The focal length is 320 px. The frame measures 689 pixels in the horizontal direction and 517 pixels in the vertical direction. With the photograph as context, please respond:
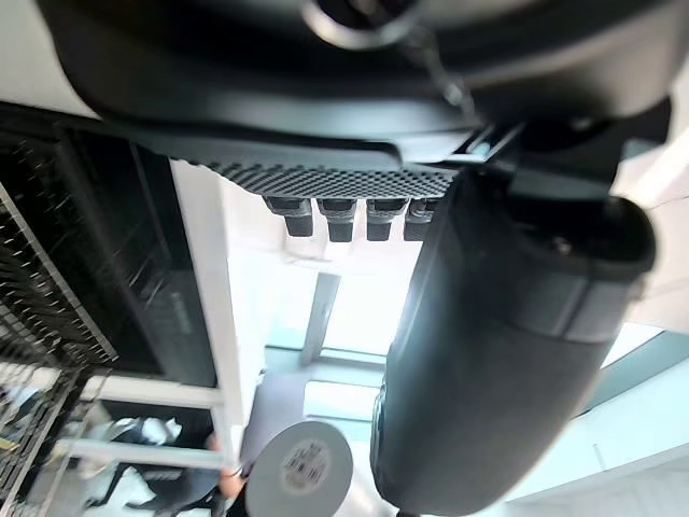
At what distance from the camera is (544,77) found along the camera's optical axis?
0.122 feet

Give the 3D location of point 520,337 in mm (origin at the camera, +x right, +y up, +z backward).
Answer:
(24, -9, -48)

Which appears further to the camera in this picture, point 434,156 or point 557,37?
point 434,156

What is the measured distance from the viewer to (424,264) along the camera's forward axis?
0.200ft

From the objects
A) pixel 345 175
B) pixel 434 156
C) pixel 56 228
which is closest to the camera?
pixel 434 156

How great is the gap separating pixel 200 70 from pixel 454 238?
43 mm

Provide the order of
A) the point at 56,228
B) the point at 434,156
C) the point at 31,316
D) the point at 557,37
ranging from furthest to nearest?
1. the point at 31,316
2. the point at 56,228
3. the point at 434,156
4. the point at 557,37

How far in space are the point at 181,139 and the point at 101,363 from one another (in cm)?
77.2

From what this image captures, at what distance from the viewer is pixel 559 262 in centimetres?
4.1

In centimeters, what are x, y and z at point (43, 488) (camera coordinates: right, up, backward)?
(-54.8, -37.0, -53.8)

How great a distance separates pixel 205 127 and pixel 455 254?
0.142 ft

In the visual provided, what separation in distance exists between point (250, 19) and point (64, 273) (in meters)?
0.56

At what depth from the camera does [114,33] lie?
0.129 ft

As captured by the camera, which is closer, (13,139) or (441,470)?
(441,470)

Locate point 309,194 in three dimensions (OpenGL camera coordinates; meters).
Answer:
(-0.015, 0.024, -0.094)

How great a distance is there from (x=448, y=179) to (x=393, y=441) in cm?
6.3

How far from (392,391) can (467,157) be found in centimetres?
5.2

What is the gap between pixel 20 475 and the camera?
1.679ft

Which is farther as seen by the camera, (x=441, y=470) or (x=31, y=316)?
(x=31, y=316)

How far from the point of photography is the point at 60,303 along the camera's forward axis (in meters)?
0.49

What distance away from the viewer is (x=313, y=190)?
8.9cm

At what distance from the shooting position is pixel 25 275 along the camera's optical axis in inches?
17.31

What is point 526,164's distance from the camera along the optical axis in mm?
43
